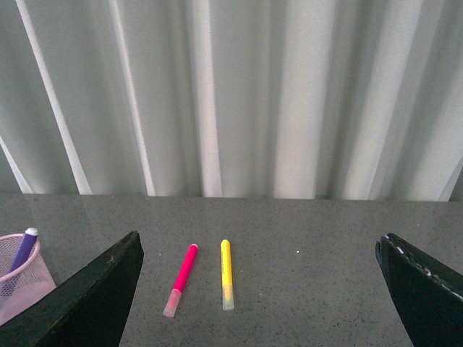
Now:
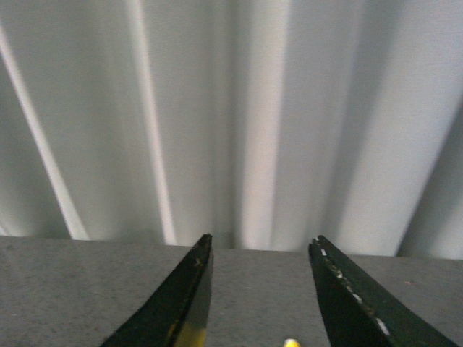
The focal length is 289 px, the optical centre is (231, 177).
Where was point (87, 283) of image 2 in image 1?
[91, 217]
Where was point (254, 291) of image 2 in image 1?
[207, 219]
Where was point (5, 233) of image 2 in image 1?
[31, 190]
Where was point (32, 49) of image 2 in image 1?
[56, 55]
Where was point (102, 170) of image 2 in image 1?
[101, 140]
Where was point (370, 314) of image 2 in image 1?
on the gripper
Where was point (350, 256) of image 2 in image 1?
[280, 199]
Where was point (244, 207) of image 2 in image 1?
[202, 164]
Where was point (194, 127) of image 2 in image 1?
[163, 105]
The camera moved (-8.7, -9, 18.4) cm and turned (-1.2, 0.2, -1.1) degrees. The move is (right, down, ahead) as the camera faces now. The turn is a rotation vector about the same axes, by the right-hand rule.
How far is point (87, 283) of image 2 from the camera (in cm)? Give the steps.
Match in image 1: (91, 217)
Lens distortion: small
With the camera's turn undone = (91, 217) rotated by (1.2, -0.2, 1.1) degrees = (89, 208)
Disparity in y = 208 - 283 = -75 px
Pixels from centre = 208 - 177 = 31 px
Depth = (focal length × move down - pixels from centre × move ahead) / disparity = (289 × (-9) - 31 × 18.4) / (-75) = (-2601 - 570.4) / (-75) = -3171.4 / (-75) = 42.3 cm
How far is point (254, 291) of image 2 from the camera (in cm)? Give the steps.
Match in image 1: (207, 219)
Lens distortion: small
With the camera's turn undone = (207, 219) rotated by (1.2, -0.2, 1.1) degrees = (205, 212)
Disparity in y = 212 - 291 = -79 px
Pixels from centre = 212 - 177 = 35 px
Depth = (focal length × move down - pixels from centre × move ahead) / disparity = (289 × (-9) - 35 × 18.4) / (-79) = (-2601 - 644) / (-79) = -3245 / (-79) = 41.1 cm
